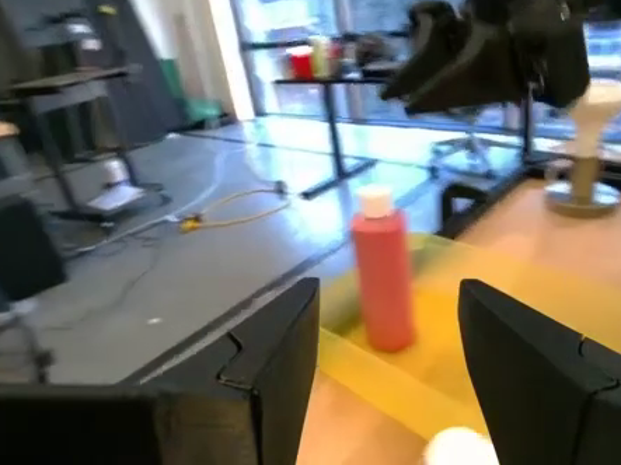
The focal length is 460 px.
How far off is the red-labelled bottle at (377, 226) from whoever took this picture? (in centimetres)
38.7
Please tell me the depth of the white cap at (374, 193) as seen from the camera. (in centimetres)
38.8
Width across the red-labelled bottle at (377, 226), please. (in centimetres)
4.7
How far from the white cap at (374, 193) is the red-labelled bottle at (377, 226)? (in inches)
1.1
